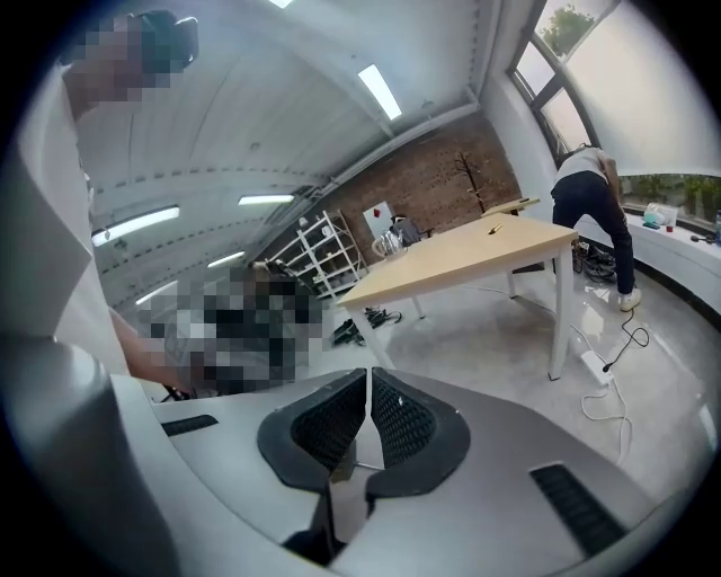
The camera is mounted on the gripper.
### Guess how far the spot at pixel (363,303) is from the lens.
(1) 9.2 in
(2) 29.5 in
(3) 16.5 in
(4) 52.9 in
2

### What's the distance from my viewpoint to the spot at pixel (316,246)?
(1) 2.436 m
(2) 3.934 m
2

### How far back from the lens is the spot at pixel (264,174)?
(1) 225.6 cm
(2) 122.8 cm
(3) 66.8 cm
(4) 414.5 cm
1

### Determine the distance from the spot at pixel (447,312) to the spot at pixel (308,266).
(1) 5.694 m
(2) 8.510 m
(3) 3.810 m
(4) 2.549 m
3

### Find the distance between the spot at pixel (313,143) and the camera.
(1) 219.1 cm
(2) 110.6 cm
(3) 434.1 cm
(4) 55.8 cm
1

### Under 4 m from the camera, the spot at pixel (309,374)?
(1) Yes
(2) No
1

